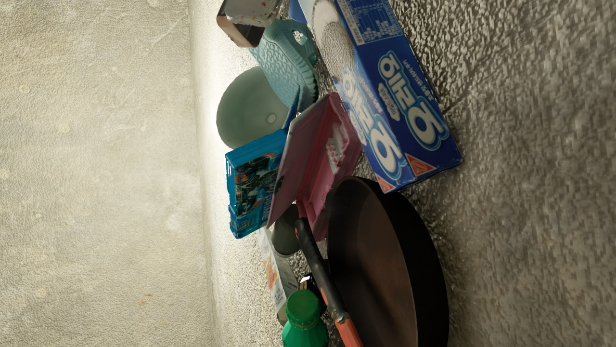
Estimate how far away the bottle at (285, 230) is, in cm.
76.6
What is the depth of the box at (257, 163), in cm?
68.9
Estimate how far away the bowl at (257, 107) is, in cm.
79.3
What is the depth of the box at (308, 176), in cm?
61.9
